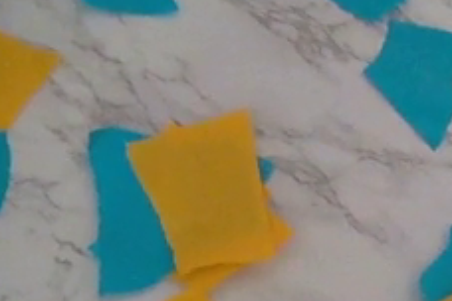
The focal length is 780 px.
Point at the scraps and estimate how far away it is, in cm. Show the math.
Pixel: (205, 189)
Edges: (158, 212), (261, 177)
Apparent size = √((261 − 158)² + (212 − 177)²) = 109 px
Real size ≈ 4.4 cm
Distance = focal length × real size ÷ apparent size = 780 × 4.4 ÷ 109 = 31.5 cm
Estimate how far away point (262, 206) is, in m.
0.31
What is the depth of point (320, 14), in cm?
37.3
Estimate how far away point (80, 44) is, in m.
0.34
